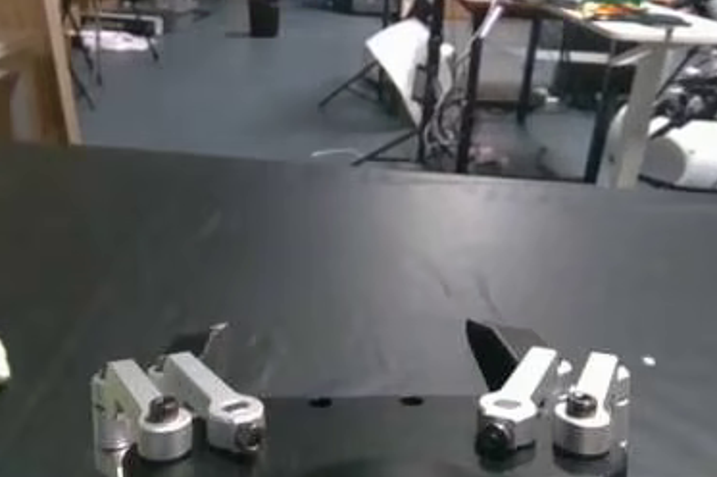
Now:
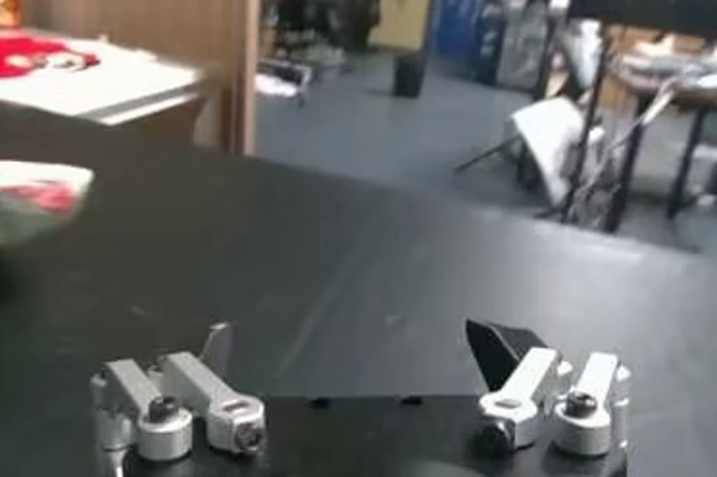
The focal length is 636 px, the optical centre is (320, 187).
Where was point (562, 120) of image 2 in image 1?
[411, 42]
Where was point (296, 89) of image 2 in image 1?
[148, 42]
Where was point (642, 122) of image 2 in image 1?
[479, 36]
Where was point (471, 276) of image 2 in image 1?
[265, 242]
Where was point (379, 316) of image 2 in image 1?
[157, 309]
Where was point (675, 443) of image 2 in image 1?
[447, 391]
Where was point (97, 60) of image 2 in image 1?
out of view
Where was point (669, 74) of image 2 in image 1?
out of view
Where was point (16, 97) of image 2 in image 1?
out of view
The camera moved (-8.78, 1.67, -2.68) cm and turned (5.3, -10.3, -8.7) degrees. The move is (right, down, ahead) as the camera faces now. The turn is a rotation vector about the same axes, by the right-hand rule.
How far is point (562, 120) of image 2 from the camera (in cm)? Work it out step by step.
Match in image 1: (411, 42)
Lens distortion: small
Corrected for the turn = (411, 42) rotated by (-5.3, 10.3, 8.7) degrees = (547, 122)
Disparity in x = 547 - 562 = -15 px
Pixels from centre = 547 - 320 = 227 px
Depth = (focal length · move right - pixels from centre · move ahead) / disparity = (636 · (-8.78) - 227 · (-2.68)) / (-15) = (-5584.08 - (-608.36)) / (-15) = -4975.72 / (-15) = 331.7 cm
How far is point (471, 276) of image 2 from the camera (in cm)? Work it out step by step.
Match in image 1: (265, 242)
Lens distortion: small
Corrected for the turn = (265, 242) rotated by (-5.3, 10.3, 8.7) degrees = (367, 301)
Disparity in x = 367 - 471 = -104 px
Pixels from centre = 367 - 320 = 47 px
Depth = (focal length · move right - pixels from centre · move ahead) / disparity = (636 · (-8.78) - 47 · (-2.68)) / (-104) = (-5584.08 - (-125.96)) / (-104) = -5458.12 / (-104) = 52.5 cm
